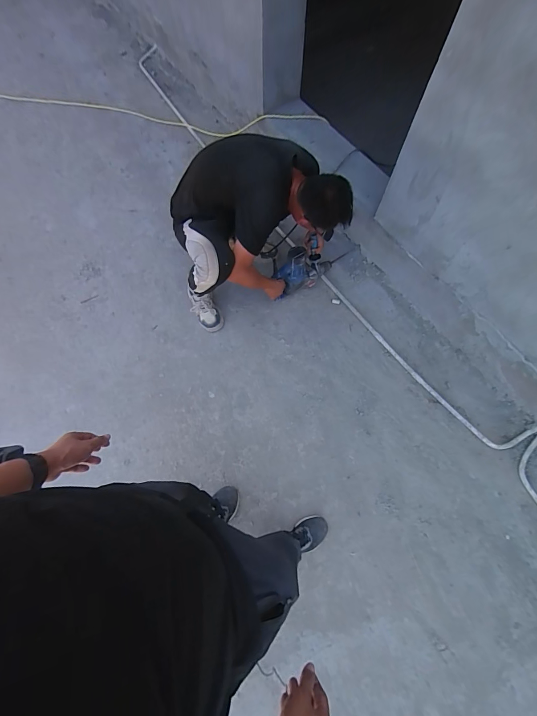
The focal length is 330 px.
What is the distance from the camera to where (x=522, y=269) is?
112.2 centimetres

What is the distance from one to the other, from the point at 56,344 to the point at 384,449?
1.63m

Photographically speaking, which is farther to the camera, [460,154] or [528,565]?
[528,565]

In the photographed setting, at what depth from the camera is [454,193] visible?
116.6 cm

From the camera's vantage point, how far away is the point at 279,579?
2.062ft

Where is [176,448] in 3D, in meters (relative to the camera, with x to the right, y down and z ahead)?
(-0.409, 0.403, 1.462)

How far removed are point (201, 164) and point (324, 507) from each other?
4.752 ft

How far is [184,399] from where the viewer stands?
1529 millimetres

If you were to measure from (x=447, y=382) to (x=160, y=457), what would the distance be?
1.34 m

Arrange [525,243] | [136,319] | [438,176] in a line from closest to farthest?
[525,243]
[438,176]
[136,319]

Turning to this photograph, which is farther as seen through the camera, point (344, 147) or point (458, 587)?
point (344, 147)

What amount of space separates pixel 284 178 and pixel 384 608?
1627mm

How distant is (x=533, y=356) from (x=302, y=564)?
120.5 cm

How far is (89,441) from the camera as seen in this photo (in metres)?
0.64

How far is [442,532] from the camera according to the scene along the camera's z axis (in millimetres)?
1323

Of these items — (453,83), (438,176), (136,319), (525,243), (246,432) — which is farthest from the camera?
(136,319)

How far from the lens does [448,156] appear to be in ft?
3.66

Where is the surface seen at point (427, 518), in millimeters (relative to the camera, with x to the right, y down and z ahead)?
(647, 656, 1339)

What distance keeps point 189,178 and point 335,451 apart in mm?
1287

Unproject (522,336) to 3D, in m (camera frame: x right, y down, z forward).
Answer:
(0.977, -0.081, 1.263)

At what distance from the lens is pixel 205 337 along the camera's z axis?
64.14 inches

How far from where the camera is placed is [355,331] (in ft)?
5.38

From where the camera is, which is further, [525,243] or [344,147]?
[344,147]
